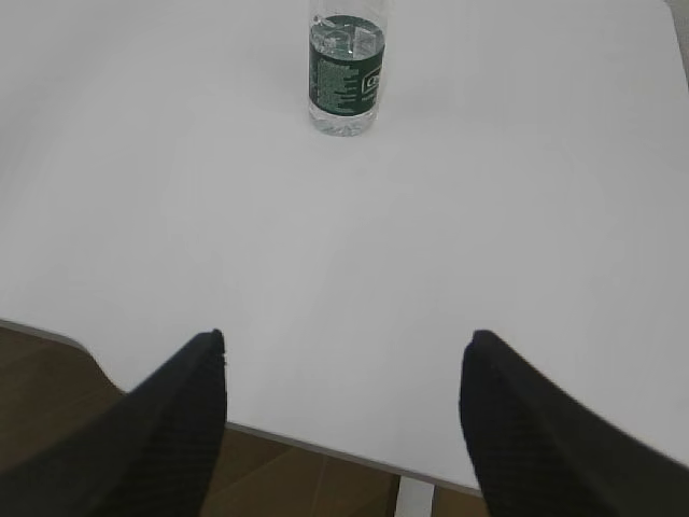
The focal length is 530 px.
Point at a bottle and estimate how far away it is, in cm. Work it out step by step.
Pixel: (347, 77)
Opposite edges: (309, 67), (383, 68)
Apparent size = √((383 - 309)² + (68 - 67)²) = 74 px
Actual size ≈ 5.9 cm
Depth = focal length × actual size / apparent size = 530 × 5.9 / 74 = 42.3 cm
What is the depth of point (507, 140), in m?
0.48
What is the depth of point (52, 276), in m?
0.37
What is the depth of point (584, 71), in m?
0.55
